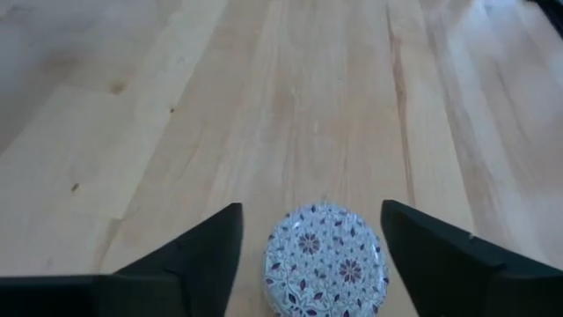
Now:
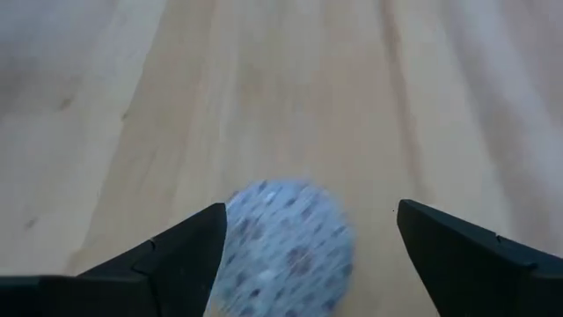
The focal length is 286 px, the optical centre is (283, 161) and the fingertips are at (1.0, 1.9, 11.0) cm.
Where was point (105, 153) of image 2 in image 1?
[151, 138]
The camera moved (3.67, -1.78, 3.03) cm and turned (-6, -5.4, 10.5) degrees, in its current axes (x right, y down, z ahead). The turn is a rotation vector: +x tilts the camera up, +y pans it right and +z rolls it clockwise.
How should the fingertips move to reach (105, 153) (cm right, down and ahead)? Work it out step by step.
Match in image 1: (151, 138)
Lens distortion: small
Without the rotation = (151, 138) rotated by (6, 5.4, -10.5) degrees = (177, 131)
Shift in x = 177 - 105 = 72 px
Pixels from centre = 177 - 283 = -106 px
Depth = (focal length * move right - pixels from centre * move ahead) / shift = (286 * 3.67 - (-106) * 3.03) / 72 = (1049.62 - (-321.18)) / 72 = 1370.8 / 72 = 19.0 cm
Right of the camera: about -12.0 cm
Down from the camera: about -0.5 cm
From the fingertips = (right, down, depth) - fingertips = (-12.0, -0.5, 19.0) - (1.0, 1.9, 11.0) = (-13.0, -2.4, 8.0) cm
Between the fingers? no
